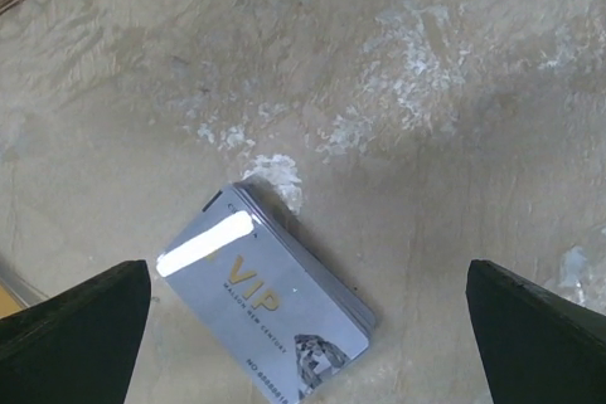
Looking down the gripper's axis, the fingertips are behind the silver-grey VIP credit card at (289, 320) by 3.1 cm.
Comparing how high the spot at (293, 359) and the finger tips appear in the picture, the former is lower.
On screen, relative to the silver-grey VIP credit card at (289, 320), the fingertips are higher.
